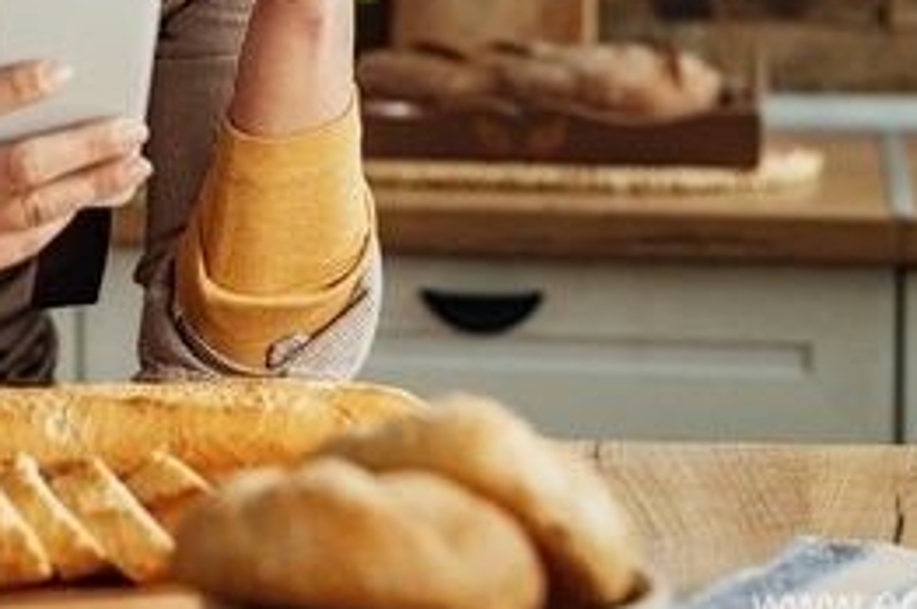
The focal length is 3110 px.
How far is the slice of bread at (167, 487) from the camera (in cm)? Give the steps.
Endpoints: (124, 475), (182, 523)
Actual size ≈ 3.8 cm
Size in the image = √((182 - 124)² + (523 - 475)²) = 75 px
Depth = focal length · actual size / size in the image = 3110 · 3.8 / 75 = 157.6 cm
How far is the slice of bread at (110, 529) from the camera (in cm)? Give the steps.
Endpoints: (64, 462), (161, 580)
Actual size ≈ 7.3 cm
Size in the image = √((161 - 64)² + (580 - 462)²) = 153 px
Depth = focal length · actual size / size in the image = 3110 · 7.3 / 153 = 148.4 cm
